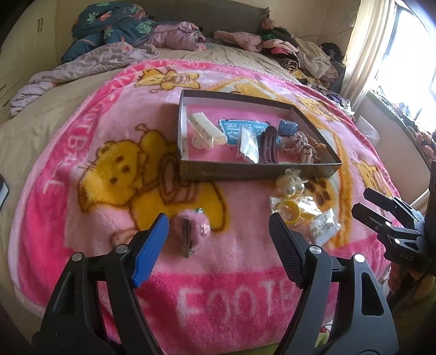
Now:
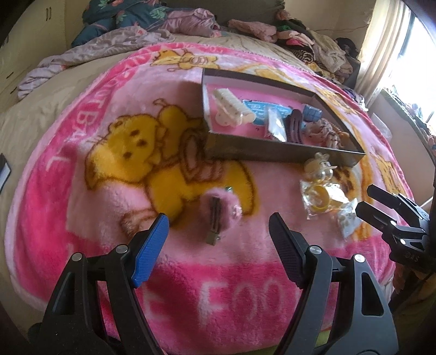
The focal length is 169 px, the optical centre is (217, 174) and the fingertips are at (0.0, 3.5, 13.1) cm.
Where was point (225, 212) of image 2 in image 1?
[194, 231]
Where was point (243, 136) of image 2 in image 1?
[212, 161]
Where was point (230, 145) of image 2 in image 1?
[202, 170]
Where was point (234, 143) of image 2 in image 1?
[205, 168]
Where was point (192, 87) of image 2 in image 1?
[172, 109]
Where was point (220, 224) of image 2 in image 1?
[191, 240]
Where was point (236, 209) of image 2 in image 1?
[204, 228]
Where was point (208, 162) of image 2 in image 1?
[184, 184]
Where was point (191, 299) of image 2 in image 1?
[170, 303]
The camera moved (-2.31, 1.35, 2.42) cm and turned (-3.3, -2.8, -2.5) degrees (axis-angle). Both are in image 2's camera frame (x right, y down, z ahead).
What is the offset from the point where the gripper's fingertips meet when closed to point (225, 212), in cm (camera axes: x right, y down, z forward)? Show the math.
Match in image 1: (194, 231)
Lens distortion: small
Without the rotation = (194, 231) rotated by (3.3, 2.8, 2.5) degrees = (200, 219)
Parallax in x = 200 − 225 = -25 px
Pixels from centre = 200 − 217 = -17 px
Depth = (focal length × move right − pixels from centre × move ahead) ÷ parallax = (169 × (-2.31) − (-17) × 2.42) ÷ (-25) = (-390.39 − (-41.14)) ÷ (-25) = -349.25 ÷ (-25) = 14.0 cm
Right of the camera = (x − centre x) × depth ÷ focal length = (225 − 217) × 14.0 ÷ 169 = 0.7 cm
Down from the camera = (y − centre y) × depth ÷ focal length = (212 − 174) × 14.0 ÷ 169 = 3.1 cm
Offset = (right, down, depth) − fingertips = (0.7, 3.1, 14.0) − (0.0, 3.5, 13.1) = (0.7, -0.4, 0.9) cm
Between the fingers? maybe
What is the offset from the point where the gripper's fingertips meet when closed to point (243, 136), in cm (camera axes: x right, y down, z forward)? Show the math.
Match in image 1: (212, 161)
Lens distortion: small
Without the rotation = (212, 161) rotated by (3.3, 2.8, 2.5) degrees = (221, 151)
Parallax in x = 221 − 243 = -22 px
Pixels from centre = 221 − 217 = 4 px
Depth = (focal length × move right − pixels from centre × move ahead) ÷ parallax = (169 × (-2.31) − 4 × 2.42) ÷ (-22) = (-390.39 − 9.68) ÷ (-22) = -400.07 ÷ (-22) = 18.2 cm
Right of the camera = (x − centre x) × depth ÷ focal length = (243 − 217) × 18.2 ÷ 169 = 2.8 cm
Down from the camera = (y − centre y) × depth ÷ focal length = (136 − 174) × 18.2 ÷ 169 = -4.1 cm
Offset = (right, down, depth) − fingertips = (2.8, -4.1, 18.2) − (0.0, 3.5, 13.1) = (2.8, -7.6, 5.1) cm
Between the fingers? no
